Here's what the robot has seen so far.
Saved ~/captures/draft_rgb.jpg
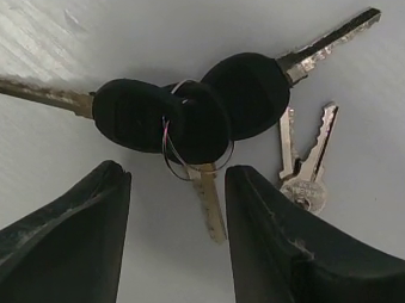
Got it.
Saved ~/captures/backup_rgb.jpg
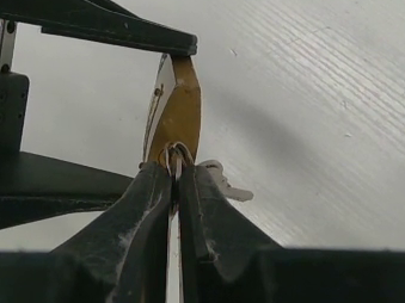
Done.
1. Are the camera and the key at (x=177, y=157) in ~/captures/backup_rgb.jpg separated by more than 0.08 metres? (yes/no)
Yes
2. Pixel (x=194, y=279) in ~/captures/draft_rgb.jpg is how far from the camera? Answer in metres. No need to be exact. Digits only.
0.18
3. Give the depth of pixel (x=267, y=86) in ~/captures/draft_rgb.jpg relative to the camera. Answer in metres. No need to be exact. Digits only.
0.15
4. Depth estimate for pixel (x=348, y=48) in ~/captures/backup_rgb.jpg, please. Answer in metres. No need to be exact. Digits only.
0.34
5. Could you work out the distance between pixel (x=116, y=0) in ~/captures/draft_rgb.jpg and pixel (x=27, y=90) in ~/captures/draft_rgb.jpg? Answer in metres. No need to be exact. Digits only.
0.04
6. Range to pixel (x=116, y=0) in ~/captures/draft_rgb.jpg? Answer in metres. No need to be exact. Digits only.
0.14
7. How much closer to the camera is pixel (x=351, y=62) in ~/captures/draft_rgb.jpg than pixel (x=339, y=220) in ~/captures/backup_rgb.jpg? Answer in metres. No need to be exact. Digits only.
0.18
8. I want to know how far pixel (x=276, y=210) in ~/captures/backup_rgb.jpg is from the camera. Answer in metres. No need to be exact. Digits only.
0.36
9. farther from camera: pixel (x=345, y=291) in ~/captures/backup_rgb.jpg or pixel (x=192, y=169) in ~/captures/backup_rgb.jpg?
pixel (x=192, y=169) in ~/captures/backup_rgb.jpg
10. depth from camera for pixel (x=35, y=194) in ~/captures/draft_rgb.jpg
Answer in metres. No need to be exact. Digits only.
0.16
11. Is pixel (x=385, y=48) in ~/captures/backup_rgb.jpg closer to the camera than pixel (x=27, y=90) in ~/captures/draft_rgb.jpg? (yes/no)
No
